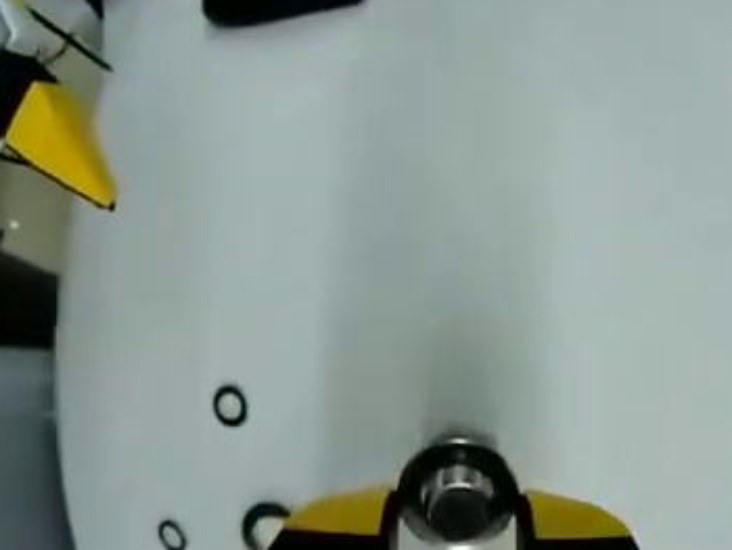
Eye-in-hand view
### What's the distance to the spot at (364,197) from the camera position?
(a) 75.6 in
(b) 35.2 in
(c) 7.7 in
(d) 16.4 in
c

### What's the z-distance of the spot at (78,465) from the camera?
(a) 3.7 in
(b) 8.1 in
b

### The spot at (632,122) and the spot at (410,113): distance?
(a) 4.2 in
(b) 8.9 in
a

### How much distance separates the camera from the spot at (605,78)?
(a) 1.7 in
(b) 14.7 in
(c) 7.2 in
(d) 3.5 in
c

### Work out how far the spot at (659,61) is from the spot at (605,78).
(a) 1.0 in
(b) 1.5 in
b

### distance from camera to the spot at (659,61)?
(a) 7.0 in
(b) 3.9 in
a

### What is the distance between the spot at (243,436) and the spot at (78,465), measured point to point?
(a) 5.0 in
(b) 2.6 in
a

### Distance of the spot at (243,436) from the lens?
(a) 7.3 in
(b) 13.5 in
(c) 25.0 in
a

